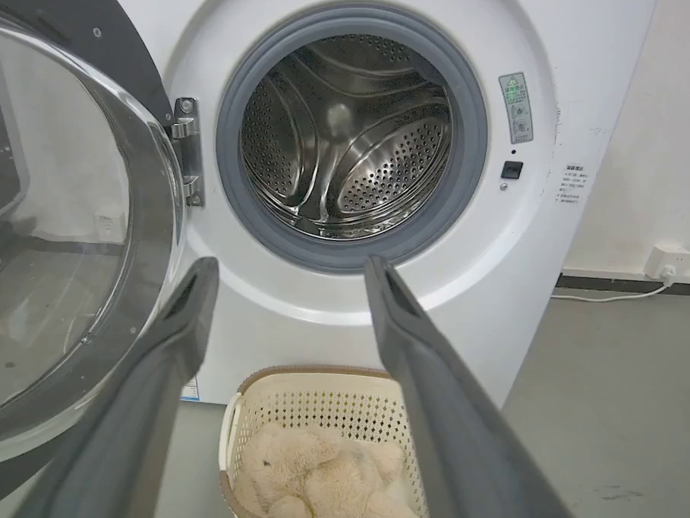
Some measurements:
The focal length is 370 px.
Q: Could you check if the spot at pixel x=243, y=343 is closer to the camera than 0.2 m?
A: no
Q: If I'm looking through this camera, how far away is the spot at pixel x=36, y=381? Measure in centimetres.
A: About 28.6 cm from the camera.
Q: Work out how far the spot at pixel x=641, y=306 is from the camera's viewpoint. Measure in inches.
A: It's 44.8 in away.
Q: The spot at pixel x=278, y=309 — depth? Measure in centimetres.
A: Depth: 55.8 cm.
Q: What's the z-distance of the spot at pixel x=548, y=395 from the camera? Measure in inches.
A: The depth is 32.1 in.
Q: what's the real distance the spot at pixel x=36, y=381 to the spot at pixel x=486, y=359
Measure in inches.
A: The distance is about 22.7 in.
